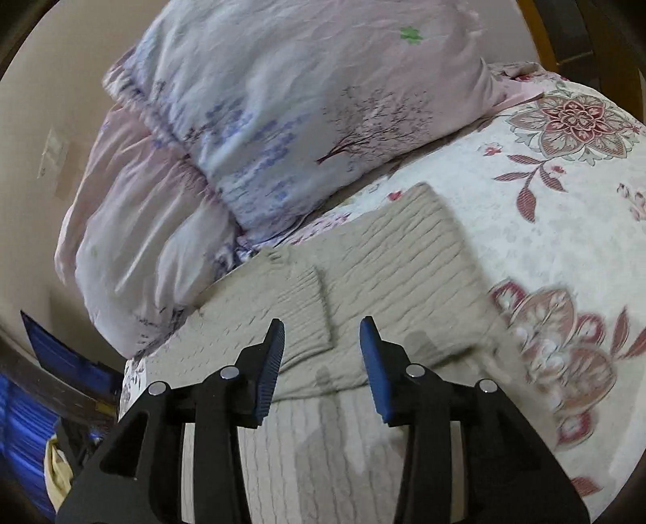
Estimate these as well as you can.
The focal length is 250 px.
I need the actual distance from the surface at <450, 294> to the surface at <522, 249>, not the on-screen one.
Straight line: 6.4cm.
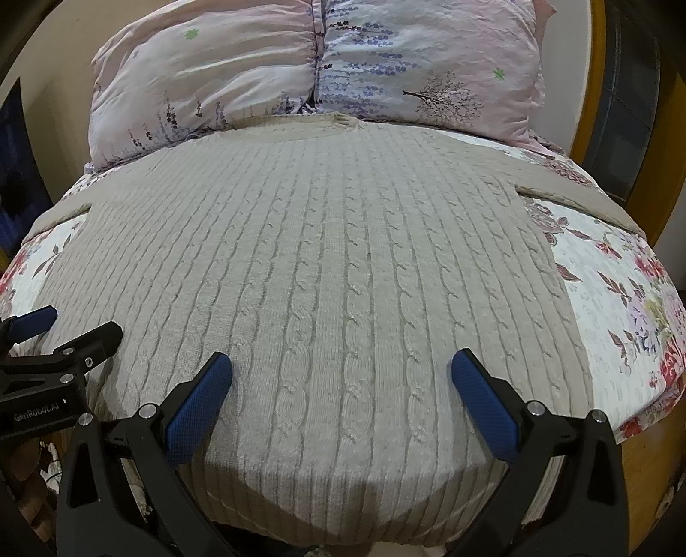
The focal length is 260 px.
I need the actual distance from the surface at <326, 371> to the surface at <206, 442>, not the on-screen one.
Straight line: 5.8cm.
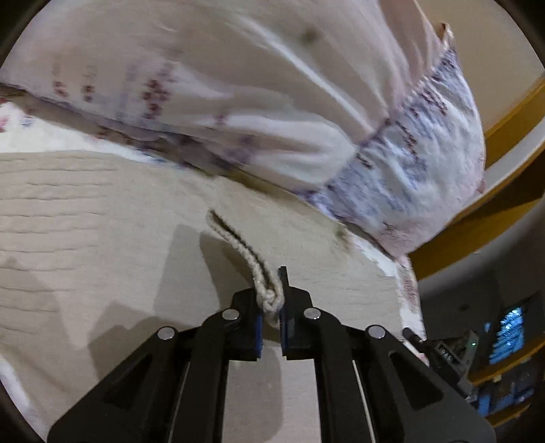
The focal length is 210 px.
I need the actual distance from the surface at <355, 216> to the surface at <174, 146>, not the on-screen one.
Straight line: 28.7cm.
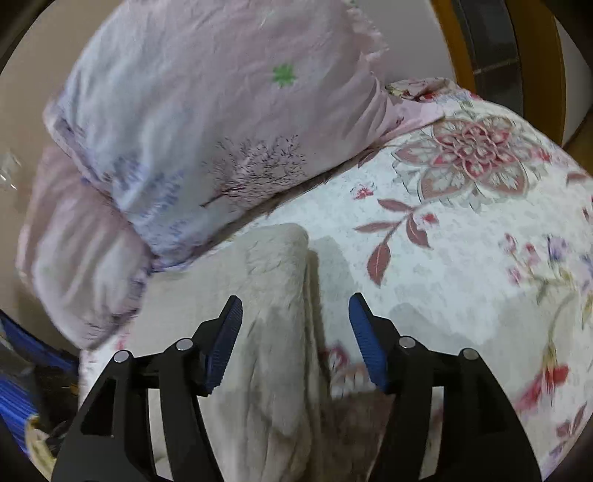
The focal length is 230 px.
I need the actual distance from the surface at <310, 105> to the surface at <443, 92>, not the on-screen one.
Straight line: 24.7cm.
